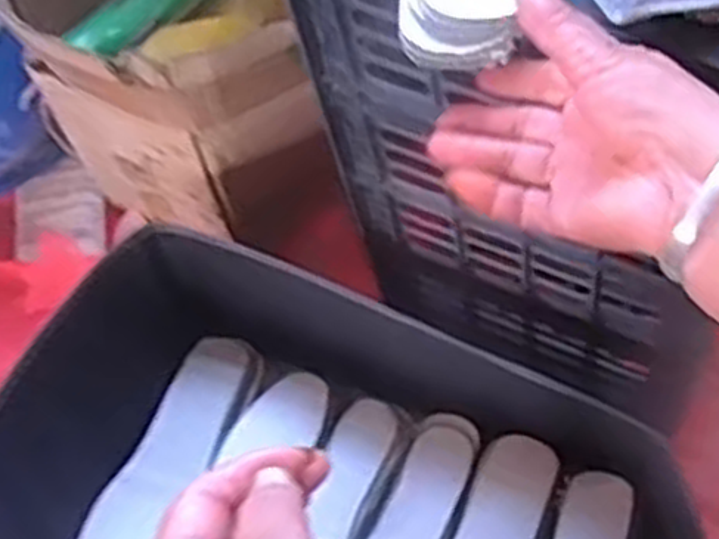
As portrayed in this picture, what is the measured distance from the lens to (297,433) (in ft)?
2.85

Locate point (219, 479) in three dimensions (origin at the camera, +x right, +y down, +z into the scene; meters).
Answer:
(-0.046, 0.071, 0.359)

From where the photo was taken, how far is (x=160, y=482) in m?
0.89

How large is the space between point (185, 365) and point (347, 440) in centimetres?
15.8

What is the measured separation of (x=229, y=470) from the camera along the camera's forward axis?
361 mm

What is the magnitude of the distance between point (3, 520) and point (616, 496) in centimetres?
43.7

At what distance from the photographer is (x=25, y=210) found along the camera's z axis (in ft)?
3.51

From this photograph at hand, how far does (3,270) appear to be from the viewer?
102.0cm

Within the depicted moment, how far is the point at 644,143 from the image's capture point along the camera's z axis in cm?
38.4

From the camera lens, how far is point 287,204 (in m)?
0.94

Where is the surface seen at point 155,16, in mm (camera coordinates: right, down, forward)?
(-164, -207, 918)

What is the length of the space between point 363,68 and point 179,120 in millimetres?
235

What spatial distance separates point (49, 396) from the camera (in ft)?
2.62

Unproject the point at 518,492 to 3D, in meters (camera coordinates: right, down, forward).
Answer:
(0.124, 0.175, 0.805)

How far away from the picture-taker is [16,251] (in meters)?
1.03
